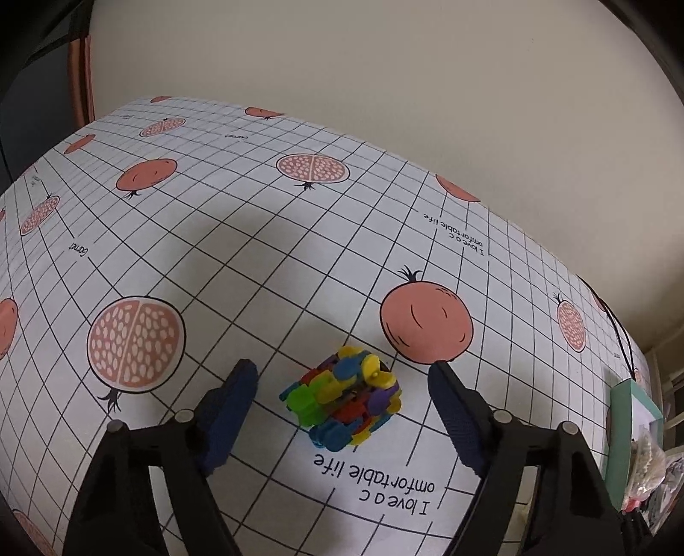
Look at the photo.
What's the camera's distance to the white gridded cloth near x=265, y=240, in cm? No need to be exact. approx. 17 cm
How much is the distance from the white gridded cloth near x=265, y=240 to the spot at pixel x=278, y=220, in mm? approx. 23 mm
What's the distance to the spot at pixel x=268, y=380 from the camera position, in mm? approx. 122 mm
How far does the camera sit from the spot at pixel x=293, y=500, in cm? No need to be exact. approx. 9 cm
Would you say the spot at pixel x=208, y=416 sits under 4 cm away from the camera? no
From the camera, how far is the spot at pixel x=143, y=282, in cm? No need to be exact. approx. 13 cm
